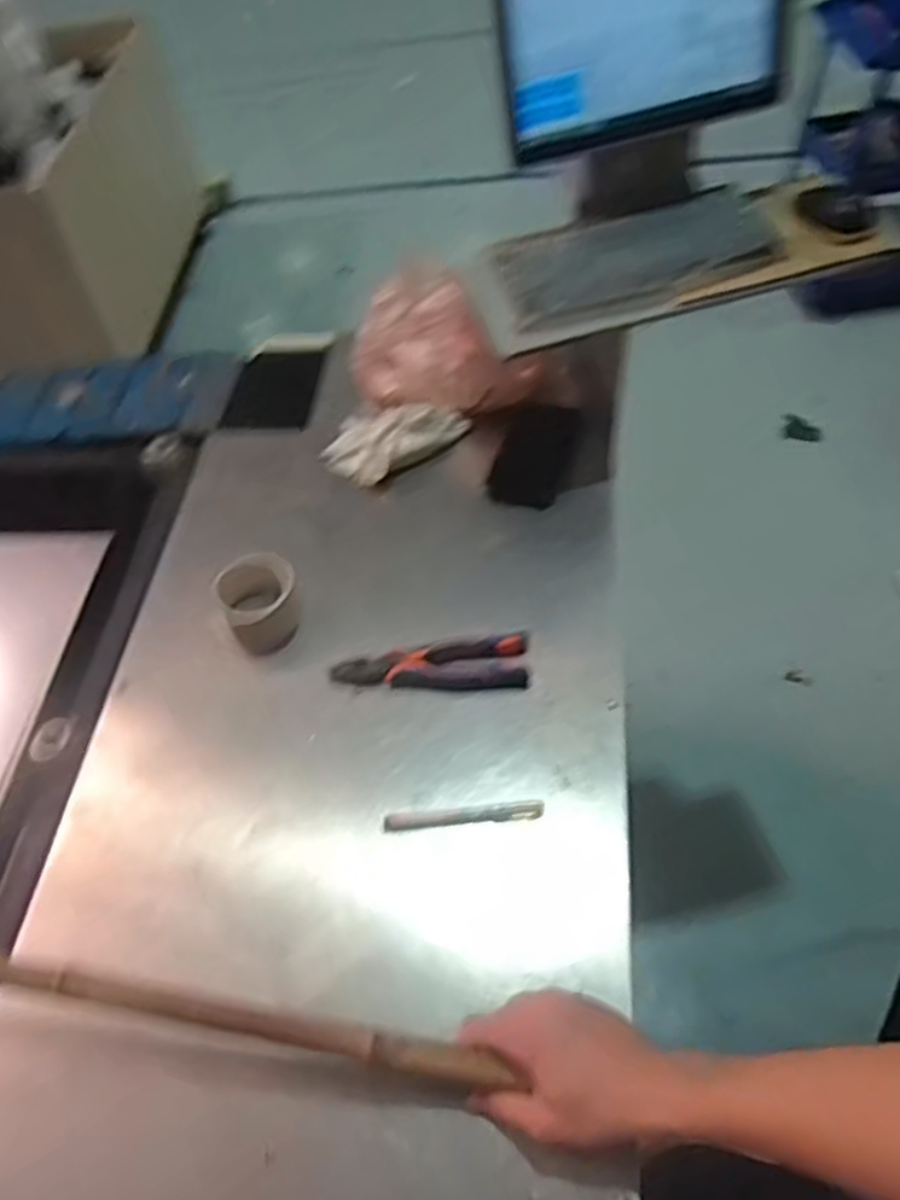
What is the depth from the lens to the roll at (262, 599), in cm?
85.7
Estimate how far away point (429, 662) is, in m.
0.811
